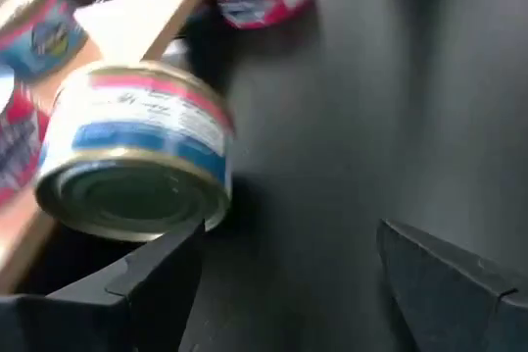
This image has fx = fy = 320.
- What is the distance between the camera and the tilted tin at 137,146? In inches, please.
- It's roughly 4.5 in from the lens.
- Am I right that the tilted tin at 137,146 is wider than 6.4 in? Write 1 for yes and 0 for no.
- 0
